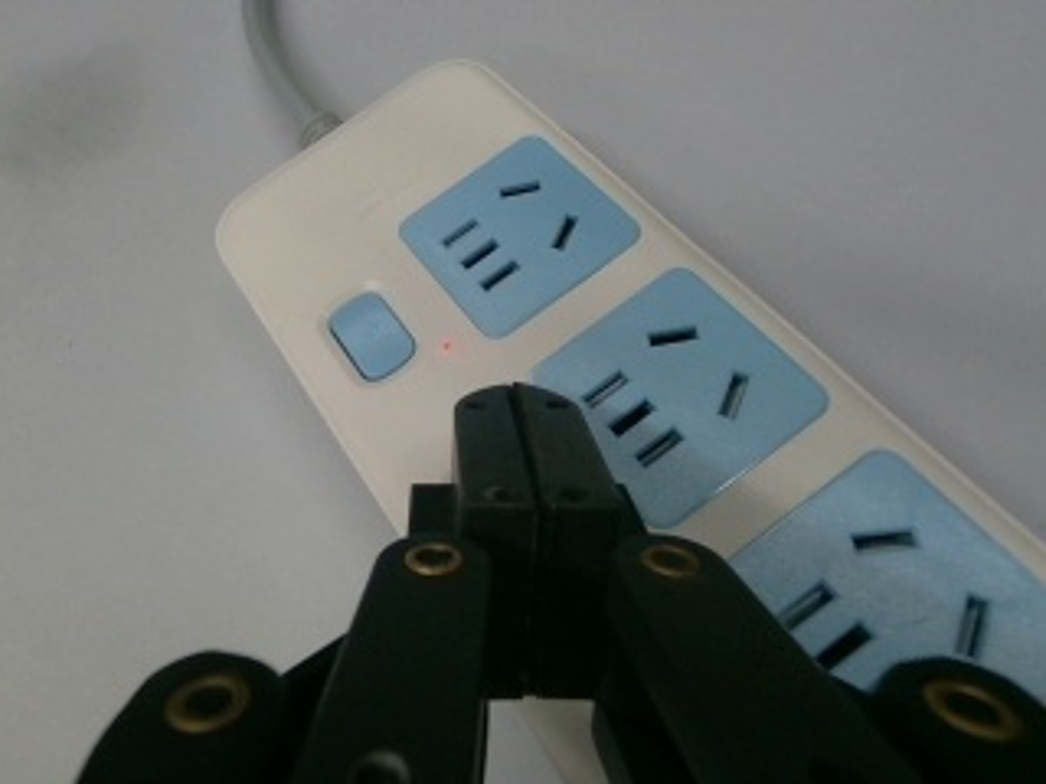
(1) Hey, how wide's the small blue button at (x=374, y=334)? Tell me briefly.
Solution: 0.4in, roughly.
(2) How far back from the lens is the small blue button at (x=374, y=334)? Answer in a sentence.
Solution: It's about 5.1in away.
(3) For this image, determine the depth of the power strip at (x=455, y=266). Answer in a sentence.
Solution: It's about 5.2in away.
